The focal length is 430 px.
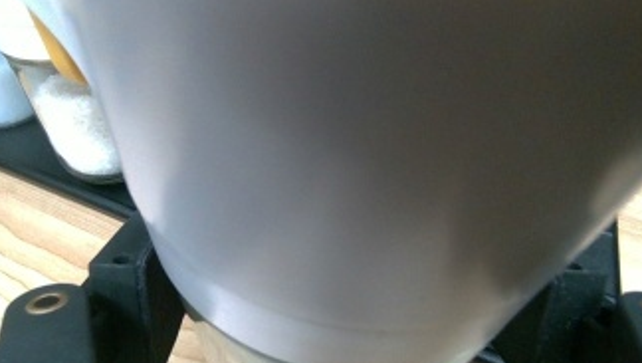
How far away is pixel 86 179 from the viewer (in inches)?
8.57

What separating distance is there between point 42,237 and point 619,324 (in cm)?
23.5

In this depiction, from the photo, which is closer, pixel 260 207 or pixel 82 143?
pixel 260 207

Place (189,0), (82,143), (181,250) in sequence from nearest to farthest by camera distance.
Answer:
(189,0), (181,250), (82,143)

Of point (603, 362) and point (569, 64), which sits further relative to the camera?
point (603, 362)

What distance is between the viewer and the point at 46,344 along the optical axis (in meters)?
0.06

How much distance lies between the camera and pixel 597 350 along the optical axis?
7.3cm

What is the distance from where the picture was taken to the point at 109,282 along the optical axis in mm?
71

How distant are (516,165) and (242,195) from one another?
27 millimetres

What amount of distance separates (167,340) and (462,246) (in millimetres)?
61

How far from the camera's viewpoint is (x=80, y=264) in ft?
0.66

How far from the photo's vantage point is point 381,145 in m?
0.04

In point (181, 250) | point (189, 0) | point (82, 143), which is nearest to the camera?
point (189, 0)

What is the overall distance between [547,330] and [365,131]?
0.06 m

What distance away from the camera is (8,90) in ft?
0.77

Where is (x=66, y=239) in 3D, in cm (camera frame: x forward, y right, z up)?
(20.8, -13.0, -2.9)

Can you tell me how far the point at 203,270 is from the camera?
6.1 cm

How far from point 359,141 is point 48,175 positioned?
0.785 feet

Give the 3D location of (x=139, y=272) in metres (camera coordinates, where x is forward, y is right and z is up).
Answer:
(0.071, -0.031, -0.016)

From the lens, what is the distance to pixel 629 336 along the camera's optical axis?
66 mm

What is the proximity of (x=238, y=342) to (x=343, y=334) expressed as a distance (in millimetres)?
19

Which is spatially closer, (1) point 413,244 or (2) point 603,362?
(1) point 413,244

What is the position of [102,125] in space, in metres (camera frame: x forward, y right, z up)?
(0.204, -0.108, 0.027)
